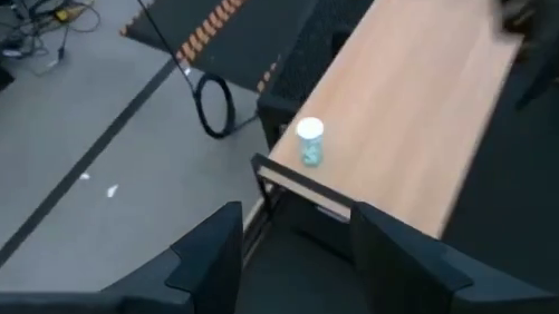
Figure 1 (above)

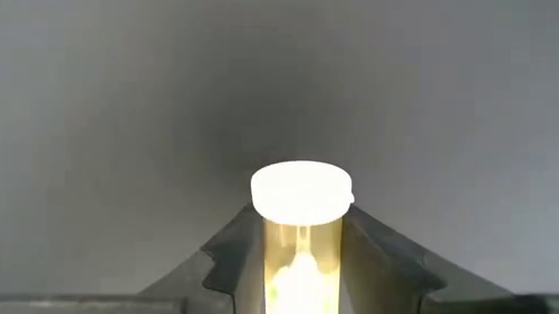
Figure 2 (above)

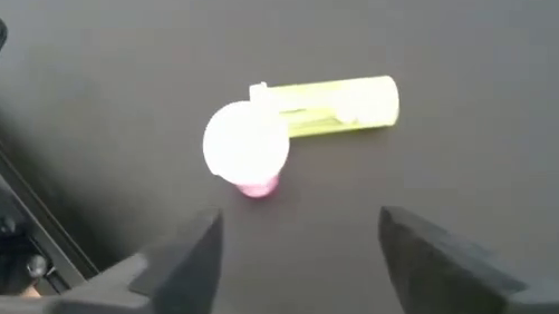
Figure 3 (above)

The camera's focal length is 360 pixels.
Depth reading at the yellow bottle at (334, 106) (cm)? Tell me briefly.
The yellow bottle at (334, 106) sits 16.3 centimetres from the camera.
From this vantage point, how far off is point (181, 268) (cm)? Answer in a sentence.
From where the picture was taken, point (181, 268) is about 7.1 centimetres away.
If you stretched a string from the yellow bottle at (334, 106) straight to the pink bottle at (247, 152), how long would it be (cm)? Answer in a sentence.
A string stretched from the yellow bottle at (334, 106) to the pink bottle at (247, 152) would measure 6.9 centimetres.
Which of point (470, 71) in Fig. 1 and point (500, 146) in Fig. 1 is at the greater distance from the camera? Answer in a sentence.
Comparing point (500, 146) in Fig. 1 and point (470, 71) in Fig. 1, the more distant object is point (500, 146) in Fig. 1.
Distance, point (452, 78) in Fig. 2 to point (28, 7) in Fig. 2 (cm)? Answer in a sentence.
Measured point to point, point (452, 78) in Fig. 2 and point (28, 7) in Fig. 2 are 12.4 centimetres apart.
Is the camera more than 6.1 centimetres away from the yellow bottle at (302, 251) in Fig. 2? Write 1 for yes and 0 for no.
1
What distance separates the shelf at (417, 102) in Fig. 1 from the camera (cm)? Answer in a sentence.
Relative to the camera, the shelf at (417, 102) in Fig. 1 sits at a depth of 43.8 centimetres.
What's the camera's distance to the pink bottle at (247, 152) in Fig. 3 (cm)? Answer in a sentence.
Judging by eye, the pink bottle at (247, 152) in Fig. 3 is 10.7 centimetres from the camera.
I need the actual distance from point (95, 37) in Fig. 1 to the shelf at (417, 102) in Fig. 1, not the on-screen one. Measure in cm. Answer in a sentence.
The 3D distance between point (95, 37) in Fig. 1 and the shelf at (417, 102) in Fig. 1 comes to 216.3 centimetres.
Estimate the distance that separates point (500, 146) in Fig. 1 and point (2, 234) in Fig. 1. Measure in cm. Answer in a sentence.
The direct distance between point (500, 146) in Fig. 1 and point (2, 234) in Fig. 1 works out to 185.2 centimetres.
